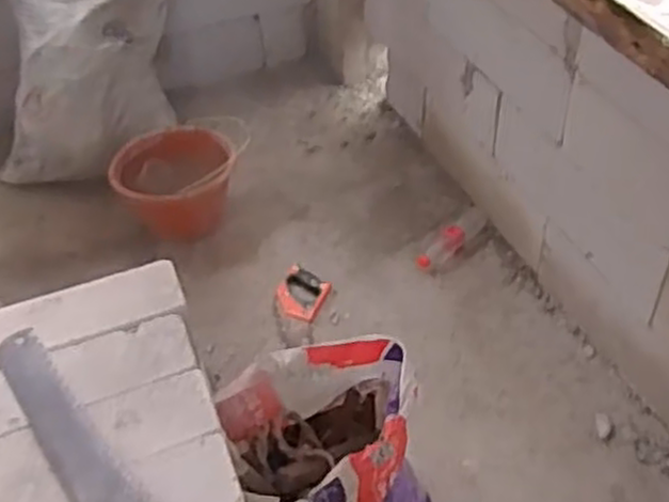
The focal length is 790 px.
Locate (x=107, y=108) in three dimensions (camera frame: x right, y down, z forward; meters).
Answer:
(-0.556, -0.365, 2.079)

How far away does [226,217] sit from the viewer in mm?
2141

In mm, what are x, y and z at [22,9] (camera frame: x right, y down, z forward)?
(-745, -597, 2034)

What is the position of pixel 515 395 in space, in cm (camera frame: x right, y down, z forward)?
(39.6, 31.2, 170.7)

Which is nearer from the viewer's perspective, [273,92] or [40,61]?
[40,61]

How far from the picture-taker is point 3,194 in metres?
2.316

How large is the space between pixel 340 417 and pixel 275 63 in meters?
1.481

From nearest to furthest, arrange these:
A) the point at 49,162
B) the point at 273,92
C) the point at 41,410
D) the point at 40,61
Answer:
1. the point at 41,410
2. the point at 40,61
3. the point at 49,162
4. the point at 273,92

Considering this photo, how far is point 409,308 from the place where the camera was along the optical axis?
1.926 meters

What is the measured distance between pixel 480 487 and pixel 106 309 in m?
0.827

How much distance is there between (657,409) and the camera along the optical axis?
5.271 feet

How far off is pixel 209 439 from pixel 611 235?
37.12 inches

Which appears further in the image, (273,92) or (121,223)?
(273,92)

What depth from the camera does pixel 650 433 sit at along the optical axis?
160.4 centimetres

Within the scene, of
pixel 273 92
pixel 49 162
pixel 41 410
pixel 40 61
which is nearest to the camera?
pixel 41 410

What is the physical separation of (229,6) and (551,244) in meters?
1.283

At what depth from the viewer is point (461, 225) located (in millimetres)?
2043

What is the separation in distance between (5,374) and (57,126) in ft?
3.902

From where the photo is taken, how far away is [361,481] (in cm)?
121.3

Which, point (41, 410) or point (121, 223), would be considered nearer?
point (41, 410)

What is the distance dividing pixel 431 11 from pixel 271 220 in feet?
2.268

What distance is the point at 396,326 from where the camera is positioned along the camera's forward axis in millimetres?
1895

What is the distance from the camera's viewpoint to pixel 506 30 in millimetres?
1678
